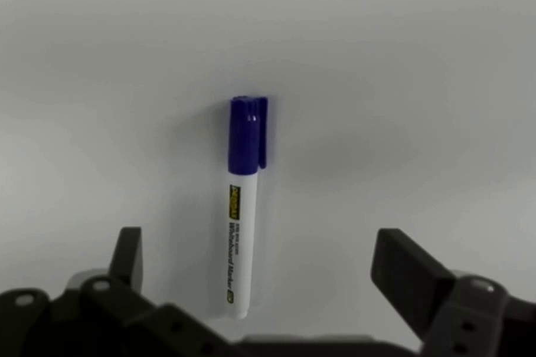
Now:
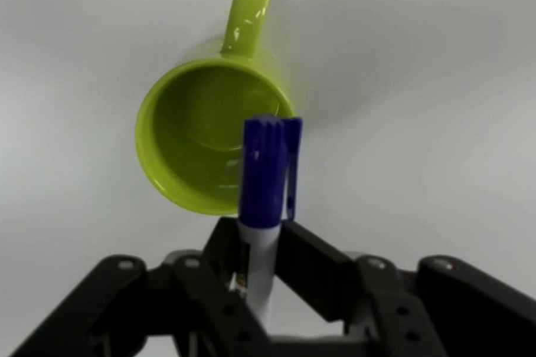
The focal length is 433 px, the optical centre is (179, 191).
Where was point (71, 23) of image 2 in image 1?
out of view
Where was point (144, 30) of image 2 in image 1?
out of view
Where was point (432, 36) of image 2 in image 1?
out of view
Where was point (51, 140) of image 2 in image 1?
out of view
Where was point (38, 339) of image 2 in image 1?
on the gripper
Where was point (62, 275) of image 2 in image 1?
out of view
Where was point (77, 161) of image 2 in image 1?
out of view
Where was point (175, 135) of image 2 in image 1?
out of view
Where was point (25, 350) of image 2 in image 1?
on the gripper
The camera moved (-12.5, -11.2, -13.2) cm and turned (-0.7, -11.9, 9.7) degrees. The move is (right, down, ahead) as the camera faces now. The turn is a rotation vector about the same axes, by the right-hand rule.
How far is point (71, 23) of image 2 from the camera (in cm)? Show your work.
Same point in image 1: out of view, so can't triangulate
Depth ≈ 30.6 cm
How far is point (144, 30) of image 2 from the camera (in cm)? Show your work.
Same point in image 1: out of view, so can't triangulate
Depth ≈ 30.0 cm
